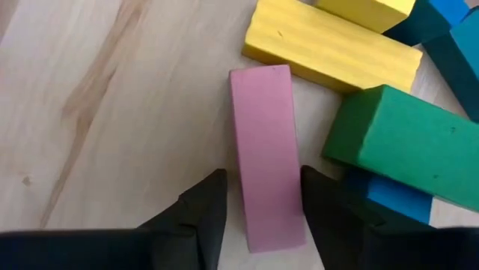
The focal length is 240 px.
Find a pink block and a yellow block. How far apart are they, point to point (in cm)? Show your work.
Pink block: pixel (266, 150), depth: about 9.5 cm
Yellow block: pixel (328, 49), depth: about 9.5 cm
Gap in the image plane: about 4.7 cm
Depth gap = 9.5 - 9.5 = 0.0 cm
Distance = sqrt(gap in the image plane^2 + depth gap^2) = sqrt(4.7^2 + 0.0^2) = 4.7 cm
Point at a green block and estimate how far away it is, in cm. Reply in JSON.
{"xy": [405, 142], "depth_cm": 8.4}
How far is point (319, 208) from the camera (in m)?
0.084
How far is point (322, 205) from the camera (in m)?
0.081
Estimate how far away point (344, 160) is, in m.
0.090
